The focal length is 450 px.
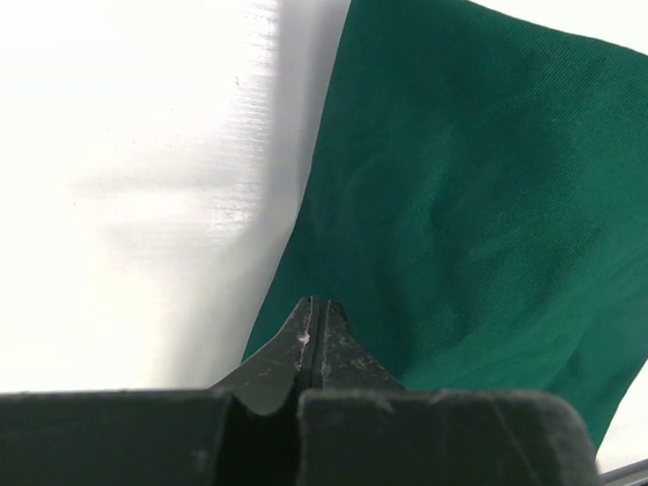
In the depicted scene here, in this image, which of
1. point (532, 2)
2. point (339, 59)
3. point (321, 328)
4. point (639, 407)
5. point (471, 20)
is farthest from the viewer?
point (639, 407)

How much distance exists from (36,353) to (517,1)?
26.2cm

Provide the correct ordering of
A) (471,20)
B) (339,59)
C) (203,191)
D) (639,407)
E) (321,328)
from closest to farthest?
(321,328) < (471,20) < (339,59) < (203,191) < (639,407)

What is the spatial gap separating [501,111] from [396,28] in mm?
46

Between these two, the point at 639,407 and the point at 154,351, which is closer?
the point at 154,351

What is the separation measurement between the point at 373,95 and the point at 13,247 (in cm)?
14.5

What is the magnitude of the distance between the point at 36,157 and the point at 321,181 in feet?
0.34

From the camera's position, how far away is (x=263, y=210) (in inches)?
7.95

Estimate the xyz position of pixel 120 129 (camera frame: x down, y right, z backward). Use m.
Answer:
(-0.042, -0.074, -0.168)

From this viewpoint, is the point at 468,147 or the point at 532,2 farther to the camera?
the point at 532,2

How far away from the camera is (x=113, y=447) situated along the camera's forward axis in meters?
0.03

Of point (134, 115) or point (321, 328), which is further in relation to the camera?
point (134, 115)

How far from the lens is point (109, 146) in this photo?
6.66 inches

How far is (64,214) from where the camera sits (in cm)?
17.3

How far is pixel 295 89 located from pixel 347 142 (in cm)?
3.2

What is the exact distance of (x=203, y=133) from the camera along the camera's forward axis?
0.590 feet

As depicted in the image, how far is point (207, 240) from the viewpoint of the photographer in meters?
0.20

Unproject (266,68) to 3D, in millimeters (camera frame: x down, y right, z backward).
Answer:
(-68, -22, -179)

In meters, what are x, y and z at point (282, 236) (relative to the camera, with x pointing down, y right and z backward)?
(-0.003, -0.019, -0.211)

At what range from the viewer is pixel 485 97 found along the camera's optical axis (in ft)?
0.48

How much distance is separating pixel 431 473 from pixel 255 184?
0.576 feet

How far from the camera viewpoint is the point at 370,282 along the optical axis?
0.593 ft

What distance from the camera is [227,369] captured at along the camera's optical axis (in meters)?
0.23
